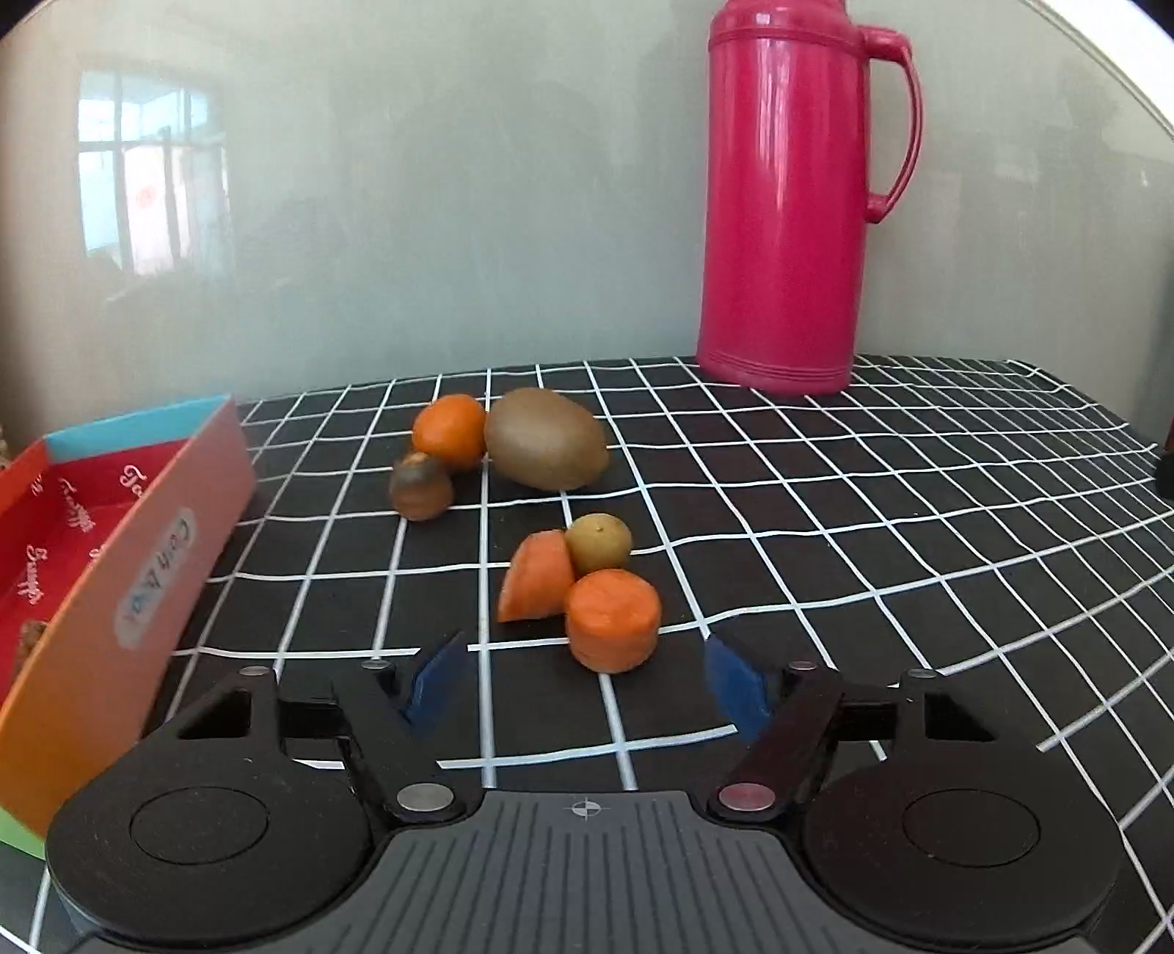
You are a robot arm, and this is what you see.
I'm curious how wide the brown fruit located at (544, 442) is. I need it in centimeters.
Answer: 6.0 cm
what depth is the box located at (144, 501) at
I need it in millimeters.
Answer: 158 mm
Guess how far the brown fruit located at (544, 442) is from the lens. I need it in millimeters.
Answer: 250 mm
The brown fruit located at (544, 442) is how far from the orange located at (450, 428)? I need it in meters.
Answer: 0.052 m
